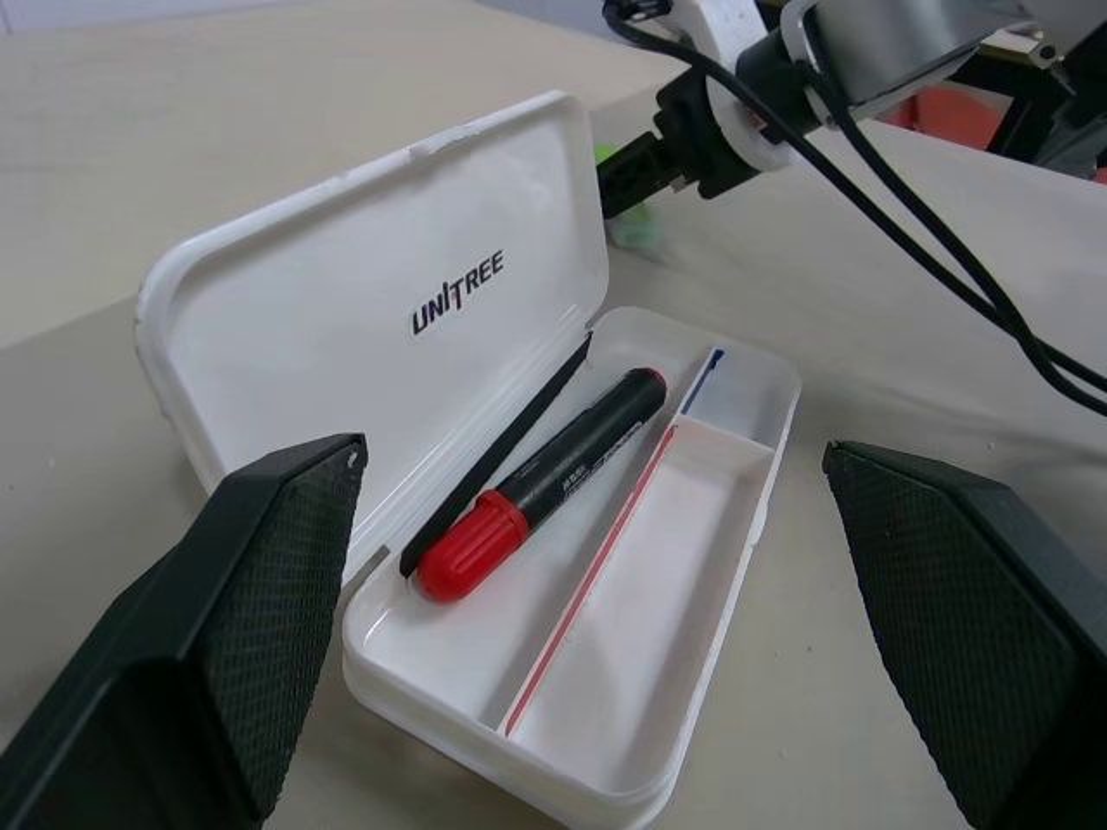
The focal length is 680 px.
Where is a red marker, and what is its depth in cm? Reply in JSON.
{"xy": [509, 510], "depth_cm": 16.3}
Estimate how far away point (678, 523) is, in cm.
19.3
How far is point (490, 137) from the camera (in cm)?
17.6
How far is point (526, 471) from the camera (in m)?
0.176
